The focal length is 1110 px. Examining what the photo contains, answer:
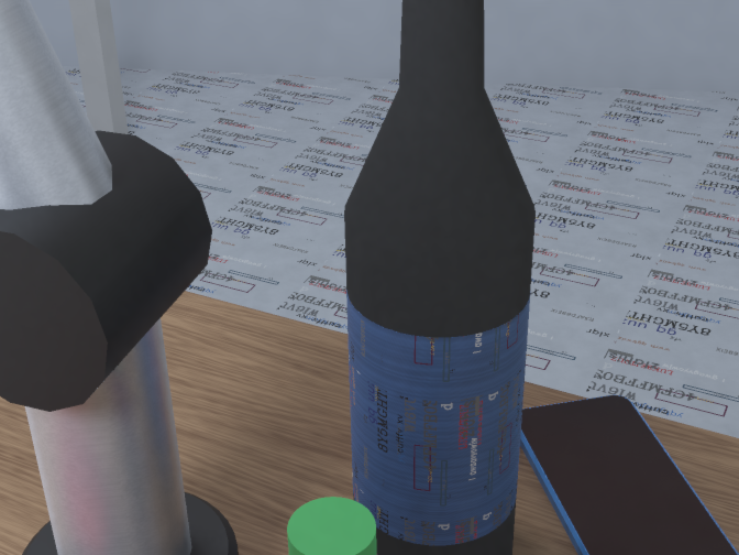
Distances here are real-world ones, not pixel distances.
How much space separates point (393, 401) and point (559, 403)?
197 millimetres

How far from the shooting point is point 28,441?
0.615 meters

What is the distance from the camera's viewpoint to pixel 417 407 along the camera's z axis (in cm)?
45.0

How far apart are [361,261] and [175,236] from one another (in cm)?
7.3

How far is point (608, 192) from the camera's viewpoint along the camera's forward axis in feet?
8.491

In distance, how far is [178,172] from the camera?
1.391 ft

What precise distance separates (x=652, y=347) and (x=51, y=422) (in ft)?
5.761

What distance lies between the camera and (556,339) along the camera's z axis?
2.079 m

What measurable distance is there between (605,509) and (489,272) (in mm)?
189

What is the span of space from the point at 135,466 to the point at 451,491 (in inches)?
5.23

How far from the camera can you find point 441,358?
43.6cm

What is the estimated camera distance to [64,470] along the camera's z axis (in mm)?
432

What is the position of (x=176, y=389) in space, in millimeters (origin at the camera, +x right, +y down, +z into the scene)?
(-114, 66, 654)

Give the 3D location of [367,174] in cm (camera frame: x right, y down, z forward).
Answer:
(-0.1, -4.0, 42.7)

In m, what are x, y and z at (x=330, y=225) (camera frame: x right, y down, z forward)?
(-0.087, -0.117, 2.475)

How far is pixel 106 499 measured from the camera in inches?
17.22

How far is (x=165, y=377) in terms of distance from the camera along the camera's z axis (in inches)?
17.36
